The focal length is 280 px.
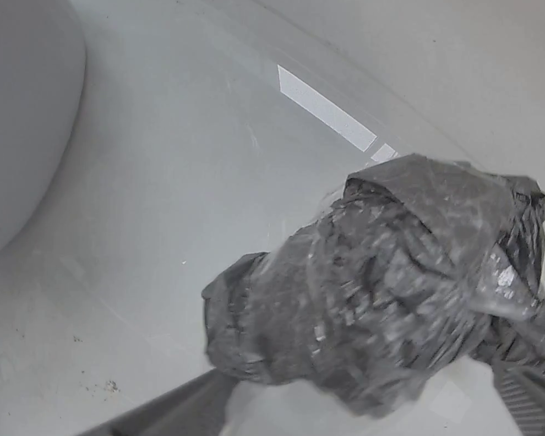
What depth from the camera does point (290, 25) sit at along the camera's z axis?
15.0 centimetres

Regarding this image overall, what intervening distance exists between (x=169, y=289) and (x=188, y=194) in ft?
0.160

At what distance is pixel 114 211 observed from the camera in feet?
0.506

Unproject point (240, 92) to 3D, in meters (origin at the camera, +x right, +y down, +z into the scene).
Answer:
(-0.020, -0.066, 0.151)

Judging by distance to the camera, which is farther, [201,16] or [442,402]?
[201,16]

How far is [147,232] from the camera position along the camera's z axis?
0.498 feet

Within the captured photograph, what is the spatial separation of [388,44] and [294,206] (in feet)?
0.364

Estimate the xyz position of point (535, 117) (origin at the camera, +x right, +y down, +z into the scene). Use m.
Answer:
(0.171, -0.072, 0.131)

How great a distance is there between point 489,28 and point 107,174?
0.853 ft

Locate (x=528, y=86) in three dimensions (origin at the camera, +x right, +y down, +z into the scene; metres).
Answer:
(0.168, -0.096, 0.132)

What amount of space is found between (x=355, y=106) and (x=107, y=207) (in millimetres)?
145

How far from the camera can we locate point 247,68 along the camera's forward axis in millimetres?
151

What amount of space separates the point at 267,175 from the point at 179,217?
50 millimetres

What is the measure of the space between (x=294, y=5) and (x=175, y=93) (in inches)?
3.39

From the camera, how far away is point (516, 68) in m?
0.133

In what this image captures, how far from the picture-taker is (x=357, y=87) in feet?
0.472

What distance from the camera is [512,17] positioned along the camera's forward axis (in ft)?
0.441

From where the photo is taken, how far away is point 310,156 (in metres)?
0.145

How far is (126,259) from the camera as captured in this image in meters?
0.152
